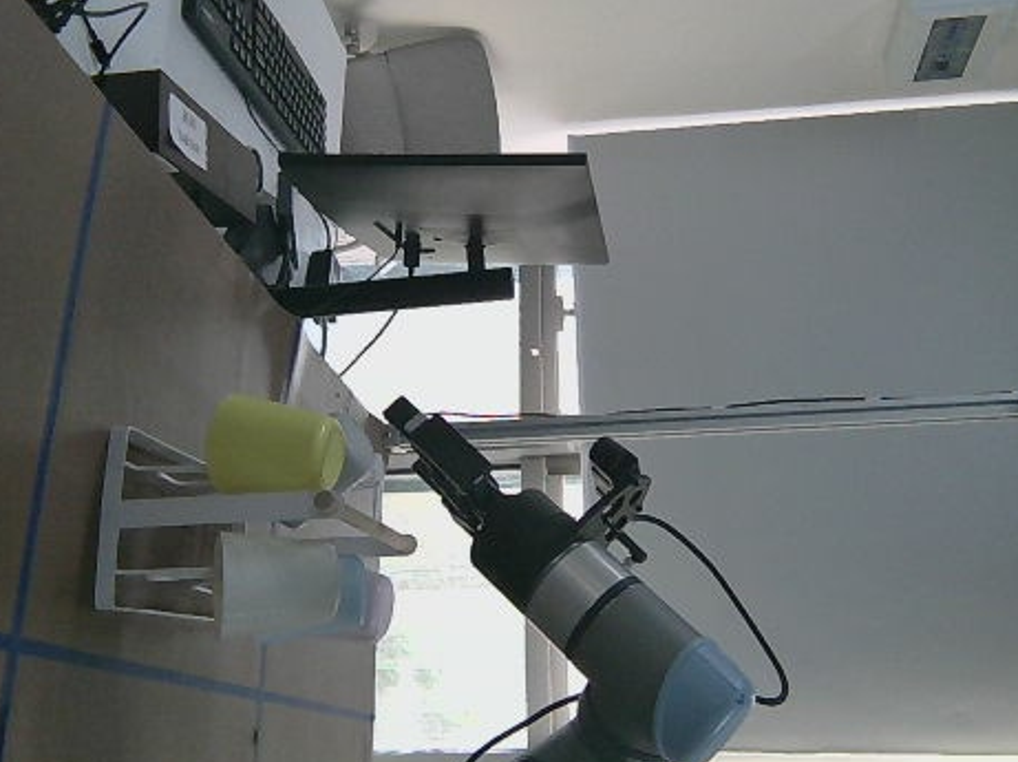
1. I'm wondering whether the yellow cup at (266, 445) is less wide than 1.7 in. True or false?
false
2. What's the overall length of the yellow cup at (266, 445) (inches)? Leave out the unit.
3.9
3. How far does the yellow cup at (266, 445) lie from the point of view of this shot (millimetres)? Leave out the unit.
761
